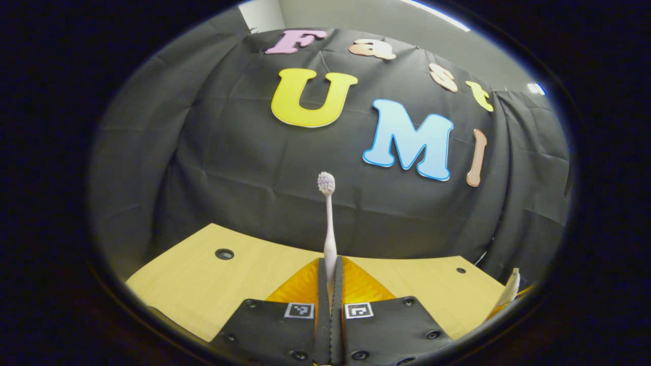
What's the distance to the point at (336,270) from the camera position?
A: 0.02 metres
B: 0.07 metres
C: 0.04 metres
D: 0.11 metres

D

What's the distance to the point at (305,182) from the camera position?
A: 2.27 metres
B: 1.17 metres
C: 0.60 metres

C

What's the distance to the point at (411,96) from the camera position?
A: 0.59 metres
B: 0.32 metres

A

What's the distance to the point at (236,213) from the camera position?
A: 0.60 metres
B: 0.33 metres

A

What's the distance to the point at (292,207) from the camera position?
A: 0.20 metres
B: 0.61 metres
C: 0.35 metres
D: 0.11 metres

B

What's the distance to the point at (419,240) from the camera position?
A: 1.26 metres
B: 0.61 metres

B

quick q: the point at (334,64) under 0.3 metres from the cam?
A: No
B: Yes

A

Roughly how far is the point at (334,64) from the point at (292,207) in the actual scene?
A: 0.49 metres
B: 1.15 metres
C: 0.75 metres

C

